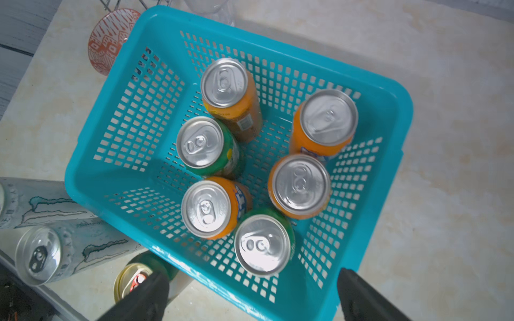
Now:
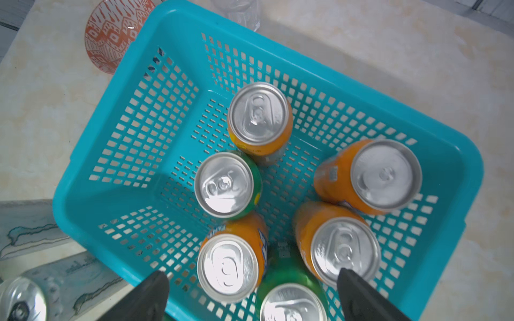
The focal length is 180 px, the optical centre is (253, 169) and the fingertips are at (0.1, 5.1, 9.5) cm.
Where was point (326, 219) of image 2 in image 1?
[283, 161]
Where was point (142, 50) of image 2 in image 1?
[132, 49]
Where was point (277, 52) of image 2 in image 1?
[239, 36]
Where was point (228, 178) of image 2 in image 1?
[203, 137]
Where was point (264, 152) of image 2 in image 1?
[233, 115]
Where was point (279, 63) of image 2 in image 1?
[242, 45]
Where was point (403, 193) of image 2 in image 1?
[345, 131]
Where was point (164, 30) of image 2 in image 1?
[149, 32]
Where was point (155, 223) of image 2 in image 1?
[152, 198]
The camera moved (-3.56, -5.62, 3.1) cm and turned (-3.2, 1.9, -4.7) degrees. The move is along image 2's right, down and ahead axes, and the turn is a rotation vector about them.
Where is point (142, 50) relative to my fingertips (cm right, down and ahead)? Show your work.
Same point in image 1: (132, 49)
Lens distortion: small, but non-square pixels can throw off triangulation
Depth ~ 19.2 cm
Right of the camera ~ -11.8 cm
Down from the camera ~ -11.9 cm
From the fingertips = (right, down, depth) - fingertips = (-11.8, -11.9, 19.2) - (0.1, 5.1, 9.5) = (-11.9, -17.0, 9.7) cm
If I closed now, would that point be between the fingertips? no
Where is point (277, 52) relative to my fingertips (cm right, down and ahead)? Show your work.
Same point in image 1: (239, 36)
Lens distortion: small, but non-square pixels can throw off triangulation
Depth ~ 18.3 cm
Right of the camera ~ 2.5 cm
Down from the camera ~ -11.1 cm
From the fingertips = (right, down, depth) - fingertips = (2.5, -11.1, 18.3) - (0.1, 5.1, 9.5) = (2.4, -16.2, 8.8) cm
If I closed now, would that point be between the fingertips? no
